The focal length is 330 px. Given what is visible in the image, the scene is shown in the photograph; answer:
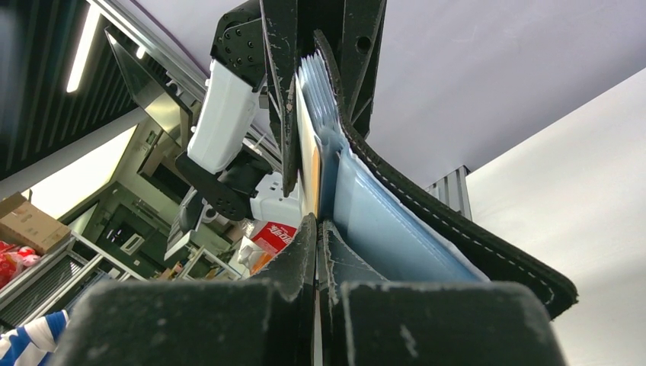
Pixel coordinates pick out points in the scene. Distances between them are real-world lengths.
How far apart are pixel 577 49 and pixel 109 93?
170.29 inches

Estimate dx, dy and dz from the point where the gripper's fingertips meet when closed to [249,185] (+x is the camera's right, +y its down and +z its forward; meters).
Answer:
(-0.100, -0.015, 0.318)

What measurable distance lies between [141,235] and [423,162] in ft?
15.151

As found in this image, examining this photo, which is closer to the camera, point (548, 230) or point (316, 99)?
point (316, 99)

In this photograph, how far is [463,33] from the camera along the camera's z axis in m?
0.564

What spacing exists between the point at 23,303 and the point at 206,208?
319.0 centimetres

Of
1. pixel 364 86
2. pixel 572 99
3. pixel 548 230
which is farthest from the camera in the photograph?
pixel 572 99

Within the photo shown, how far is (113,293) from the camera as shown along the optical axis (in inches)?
1.33

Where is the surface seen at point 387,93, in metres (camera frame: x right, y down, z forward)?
(0.133, -0.182, 0.661)

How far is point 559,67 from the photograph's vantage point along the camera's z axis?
0.553m

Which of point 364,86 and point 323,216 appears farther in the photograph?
point 364,86

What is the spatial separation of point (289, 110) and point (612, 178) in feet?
1.474

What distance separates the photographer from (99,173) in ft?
13.924

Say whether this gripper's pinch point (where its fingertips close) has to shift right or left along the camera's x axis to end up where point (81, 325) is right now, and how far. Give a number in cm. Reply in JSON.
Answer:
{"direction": "left", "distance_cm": 2.2}

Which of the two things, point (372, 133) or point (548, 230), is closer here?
point (548, 230)

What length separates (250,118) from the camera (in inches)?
14.99

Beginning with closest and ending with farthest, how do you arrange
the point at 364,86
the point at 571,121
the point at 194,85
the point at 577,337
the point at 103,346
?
the point at 103,346, the point at 364,86, the point at 577,337, the point at 571,121, the point at 194,85

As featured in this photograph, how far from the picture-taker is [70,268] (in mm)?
3007

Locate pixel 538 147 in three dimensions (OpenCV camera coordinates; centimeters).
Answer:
(36.6, -6.2, 55.2)

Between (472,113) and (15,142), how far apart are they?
383.4 centimetres

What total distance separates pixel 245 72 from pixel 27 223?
11.387 feet

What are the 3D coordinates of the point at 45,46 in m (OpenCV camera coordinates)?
(-2.118, -1.053, 2.507)

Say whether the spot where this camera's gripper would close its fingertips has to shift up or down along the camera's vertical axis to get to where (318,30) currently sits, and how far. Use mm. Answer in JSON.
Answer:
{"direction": "up", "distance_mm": 96}

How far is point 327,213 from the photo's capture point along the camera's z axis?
12.8 centimetres

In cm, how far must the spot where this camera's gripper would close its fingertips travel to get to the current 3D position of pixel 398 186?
5.9

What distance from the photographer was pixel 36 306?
8.958 ft

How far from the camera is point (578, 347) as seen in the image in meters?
0.314
